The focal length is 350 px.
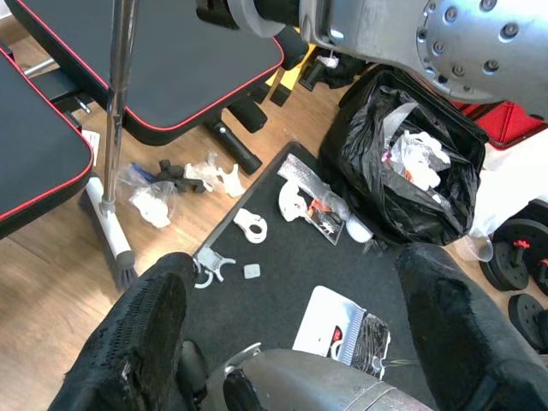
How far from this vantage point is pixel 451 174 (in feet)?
3.471

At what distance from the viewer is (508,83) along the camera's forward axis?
0.510ft

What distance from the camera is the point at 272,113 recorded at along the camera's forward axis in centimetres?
109.7

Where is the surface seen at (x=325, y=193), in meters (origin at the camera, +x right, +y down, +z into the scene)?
(0.142, -0.034, 1.031)

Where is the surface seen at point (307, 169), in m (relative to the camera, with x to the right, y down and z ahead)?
(0.089, -0.104, 1.043)

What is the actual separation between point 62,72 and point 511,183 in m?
1.409

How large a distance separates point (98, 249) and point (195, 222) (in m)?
0.215

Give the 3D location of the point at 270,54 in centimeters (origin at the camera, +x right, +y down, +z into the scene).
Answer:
(-1.2, -21.9, 50.5)

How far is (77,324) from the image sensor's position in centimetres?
63.1

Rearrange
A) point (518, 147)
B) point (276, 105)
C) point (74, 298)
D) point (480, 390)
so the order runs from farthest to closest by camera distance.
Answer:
point (518, 147)
point (276, 105)
point (74, 298)
point (480, 390)

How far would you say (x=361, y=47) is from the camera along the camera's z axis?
180 mm

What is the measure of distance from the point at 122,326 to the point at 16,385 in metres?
0.683

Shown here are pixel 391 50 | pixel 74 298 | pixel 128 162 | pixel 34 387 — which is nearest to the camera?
pixel 391 50

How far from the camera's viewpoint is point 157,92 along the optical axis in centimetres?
39.4

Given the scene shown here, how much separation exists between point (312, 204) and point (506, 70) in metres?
0.846

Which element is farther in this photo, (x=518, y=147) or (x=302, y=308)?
(x=518, y=147)

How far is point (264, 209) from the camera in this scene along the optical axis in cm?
92.5

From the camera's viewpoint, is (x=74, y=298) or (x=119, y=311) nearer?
(x=119, y=311)

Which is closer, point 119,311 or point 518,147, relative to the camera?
point 119,311

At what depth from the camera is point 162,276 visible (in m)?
0.085

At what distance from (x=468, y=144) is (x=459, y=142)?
2.9 centimetres

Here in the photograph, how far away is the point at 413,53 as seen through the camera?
0.177 meters
